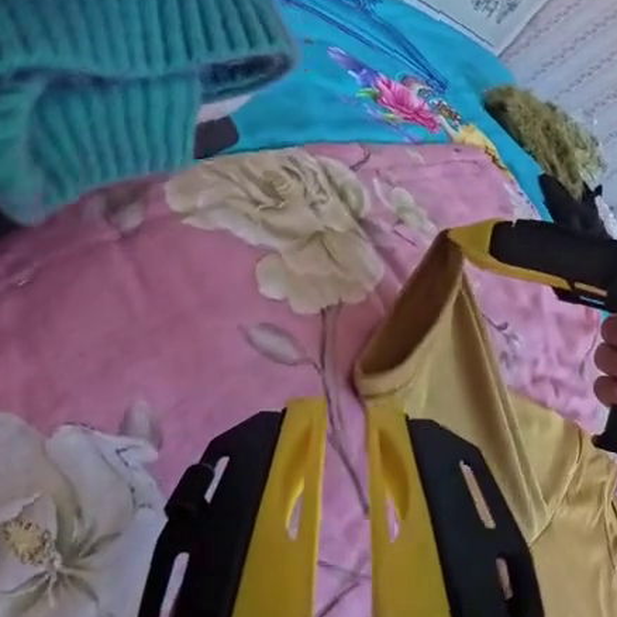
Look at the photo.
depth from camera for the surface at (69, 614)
4.8 in from the camera.
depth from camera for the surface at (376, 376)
9.9 in from the camera.
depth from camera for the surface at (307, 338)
10.1 in from the camera.
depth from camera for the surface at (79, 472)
6.1 in from the camera.
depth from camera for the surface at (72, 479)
6.0 in from the camera.
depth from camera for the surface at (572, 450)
13.5 in from the camera.
